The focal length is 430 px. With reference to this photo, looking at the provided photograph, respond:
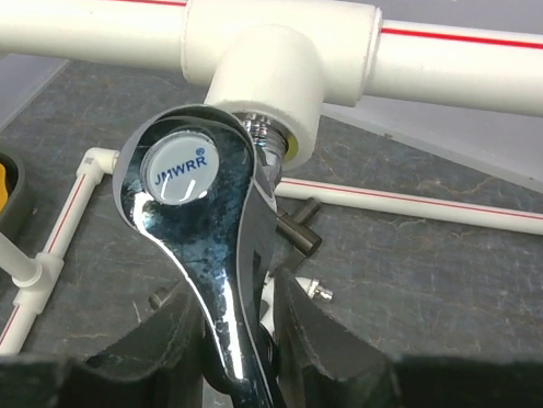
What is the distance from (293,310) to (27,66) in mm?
802

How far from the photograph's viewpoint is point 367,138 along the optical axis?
2.042 feet

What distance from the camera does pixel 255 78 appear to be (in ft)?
0.425

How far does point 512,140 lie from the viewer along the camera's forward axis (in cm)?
56.7

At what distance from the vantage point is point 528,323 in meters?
0.483

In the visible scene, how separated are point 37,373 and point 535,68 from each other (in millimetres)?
152

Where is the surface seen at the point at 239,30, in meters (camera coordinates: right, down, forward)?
(-0.011, -0.056, 0.140)

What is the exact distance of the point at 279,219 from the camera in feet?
1.727

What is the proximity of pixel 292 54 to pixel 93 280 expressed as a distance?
45.8 centimetres

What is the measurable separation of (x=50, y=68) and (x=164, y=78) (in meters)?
0.249

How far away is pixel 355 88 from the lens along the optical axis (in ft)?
0.464

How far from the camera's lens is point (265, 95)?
0.127m

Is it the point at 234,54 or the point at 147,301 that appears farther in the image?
the point at 147,301

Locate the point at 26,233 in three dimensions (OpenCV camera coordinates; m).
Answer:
(-0.321, 0.038, 0.541)

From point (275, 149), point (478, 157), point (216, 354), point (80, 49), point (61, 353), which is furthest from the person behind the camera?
point (478, 157)

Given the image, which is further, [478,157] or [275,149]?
[478,157]

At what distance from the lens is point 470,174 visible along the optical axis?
1.934ft

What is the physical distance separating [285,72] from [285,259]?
0.406 m

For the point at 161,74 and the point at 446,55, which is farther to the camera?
the point at 161,74

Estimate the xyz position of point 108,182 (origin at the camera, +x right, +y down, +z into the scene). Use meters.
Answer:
(-0.226, -0.030, 0.584)

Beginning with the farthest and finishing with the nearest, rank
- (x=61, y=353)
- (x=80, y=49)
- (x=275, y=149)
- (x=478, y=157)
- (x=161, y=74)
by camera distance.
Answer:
(x=161, y=74)
(x=478, y=157)
(x=61, y=353)
(x=80, y=49)
(x=275, y=149)

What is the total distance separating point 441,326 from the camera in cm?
48.1

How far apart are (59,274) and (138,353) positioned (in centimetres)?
49.9
